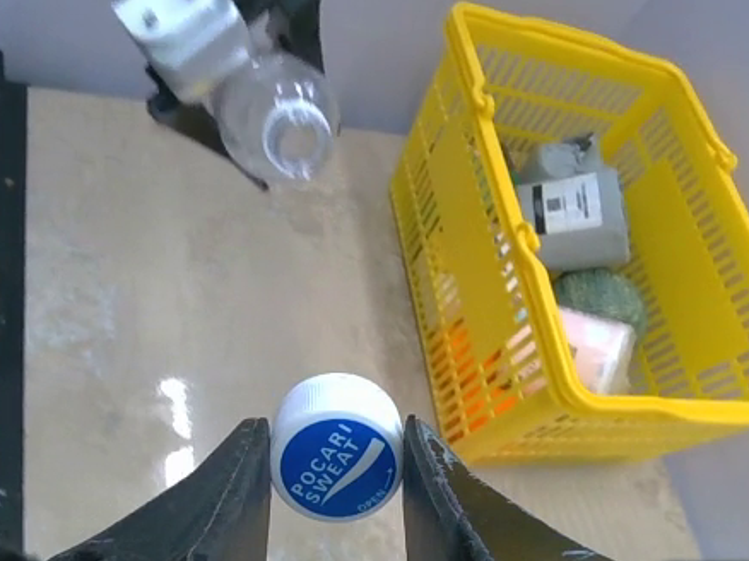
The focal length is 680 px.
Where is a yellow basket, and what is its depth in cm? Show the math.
Location: (731, 358)
Endpoints: (406, 261), (735, 191)
Size in pixels = sqrt((735 - 406)**2 + (261 - 191)**2) = 336 px
Real size ~ 35.3 cm
Depth = focal length * real size / size in pixels = 680 * 35.3 / 336 = 71.4 cm
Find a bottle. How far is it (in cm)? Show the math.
Location: (274, 110)
Endpoints: (253, 59), (303, 181)
Size in pixels = sqrt((303 - 253)**2 + (181 - 59)**2) = 132 px
Real size ~ 5.8 cm
Depth = focal length * real size / size in pixels = 680 * 5.8 / 132 = 29.9 cm
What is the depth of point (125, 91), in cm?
80.9
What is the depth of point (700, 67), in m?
0.78
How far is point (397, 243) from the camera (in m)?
0.82
